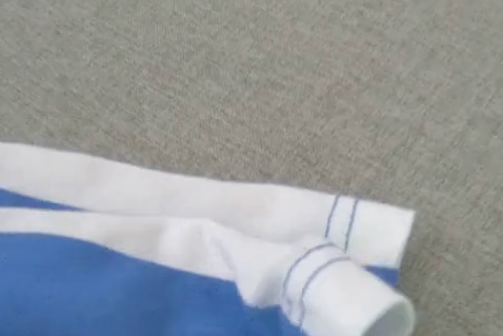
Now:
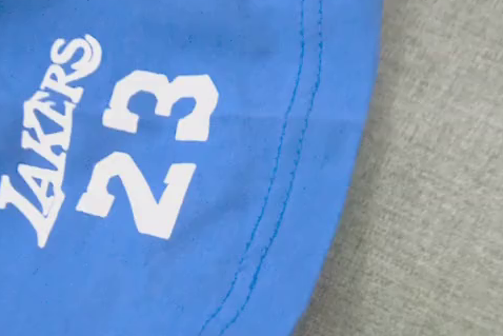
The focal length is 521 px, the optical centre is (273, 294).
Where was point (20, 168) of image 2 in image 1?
out of view
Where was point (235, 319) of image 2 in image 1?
out of view
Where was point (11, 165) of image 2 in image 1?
out of view
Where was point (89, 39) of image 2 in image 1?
out of view
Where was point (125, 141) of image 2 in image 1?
out of view
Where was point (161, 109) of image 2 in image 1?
out of view
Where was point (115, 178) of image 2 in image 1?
out of view
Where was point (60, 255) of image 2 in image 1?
out of view
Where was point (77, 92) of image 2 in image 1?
out of view
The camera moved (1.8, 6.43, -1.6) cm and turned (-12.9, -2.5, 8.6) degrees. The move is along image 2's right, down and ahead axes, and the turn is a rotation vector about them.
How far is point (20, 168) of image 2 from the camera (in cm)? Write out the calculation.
Same point in image 1: out of view, so can't triangulate
Depth by eye ~ 14.0 cm
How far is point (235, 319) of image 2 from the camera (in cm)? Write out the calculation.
Same point in image 1: out of view, so can't triangulate
Depth by eye ~ 12.2 cm
